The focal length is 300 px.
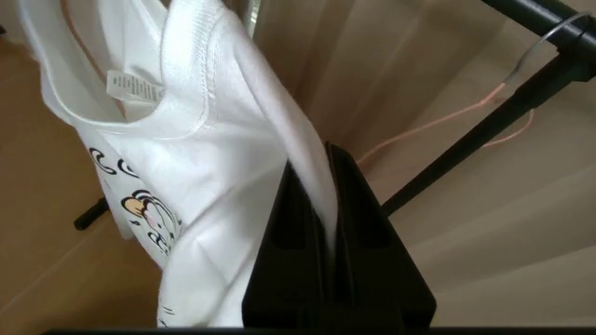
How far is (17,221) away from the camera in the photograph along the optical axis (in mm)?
1007

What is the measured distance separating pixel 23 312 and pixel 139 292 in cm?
31.0

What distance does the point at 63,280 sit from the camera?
96.2cm

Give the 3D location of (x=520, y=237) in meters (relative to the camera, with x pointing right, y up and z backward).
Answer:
(0.454, -0.146, -0.601)

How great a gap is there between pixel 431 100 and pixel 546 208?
0.29 meters

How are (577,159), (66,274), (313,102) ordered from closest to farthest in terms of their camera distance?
1. (577,159)
2. (313,102)
3. (66,274)

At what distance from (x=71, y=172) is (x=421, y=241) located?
1.26 m

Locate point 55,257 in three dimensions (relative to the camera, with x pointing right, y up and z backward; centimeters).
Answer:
(-80.3, -30.6, -98.8)

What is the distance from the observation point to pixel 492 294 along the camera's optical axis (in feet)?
2.45

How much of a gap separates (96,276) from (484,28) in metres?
1.24

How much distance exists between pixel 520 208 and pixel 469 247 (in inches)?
6.86

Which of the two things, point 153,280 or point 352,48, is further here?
point 153,280

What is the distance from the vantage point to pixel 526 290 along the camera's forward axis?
676mm

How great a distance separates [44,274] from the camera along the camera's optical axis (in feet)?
3.13

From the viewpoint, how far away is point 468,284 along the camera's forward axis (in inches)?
30.44

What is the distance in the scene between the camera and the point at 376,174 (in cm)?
71.3

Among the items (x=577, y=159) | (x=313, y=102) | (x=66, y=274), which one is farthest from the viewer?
(x=66, y=274)

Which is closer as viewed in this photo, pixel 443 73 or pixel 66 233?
pixel 443 73

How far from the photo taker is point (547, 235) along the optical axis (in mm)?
564

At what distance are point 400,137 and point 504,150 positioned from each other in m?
0.18

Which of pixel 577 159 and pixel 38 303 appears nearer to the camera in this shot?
pixel 577 159

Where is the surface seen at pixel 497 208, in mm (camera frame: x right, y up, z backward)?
(400, -85, -589)

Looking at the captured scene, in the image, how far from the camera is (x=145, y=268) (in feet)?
3.47
